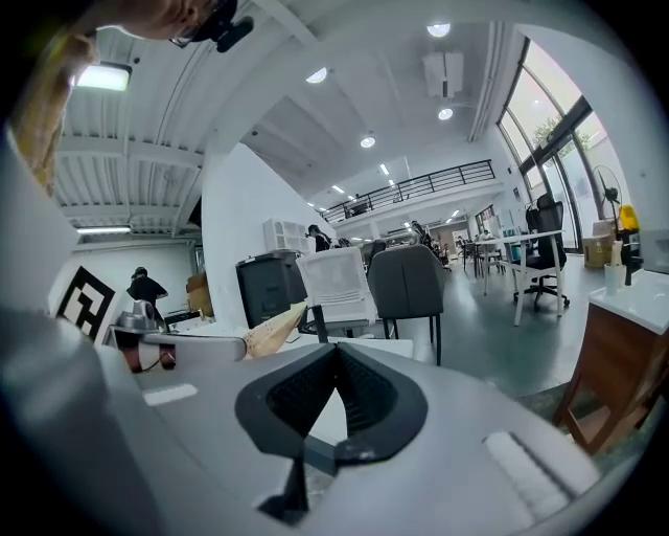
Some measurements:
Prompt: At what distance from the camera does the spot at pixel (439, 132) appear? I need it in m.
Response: Maybe 3.61 m.

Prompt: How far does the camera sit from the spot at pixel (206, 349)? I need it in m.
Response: I'd say 0.11 m.

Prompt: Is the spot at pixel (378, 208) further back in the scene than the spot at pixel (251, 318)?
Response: yes

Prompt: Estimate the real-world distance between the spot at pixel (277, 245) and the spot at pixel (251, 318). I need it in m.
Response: My estimate is 1.61 m.

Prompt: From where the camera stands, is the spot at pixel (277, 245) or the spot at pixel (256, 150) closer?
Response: The spot at pixel (277, 245) is closest.

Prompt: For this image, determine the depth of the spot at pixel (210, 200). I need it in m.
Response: 1.25 m, roughly.

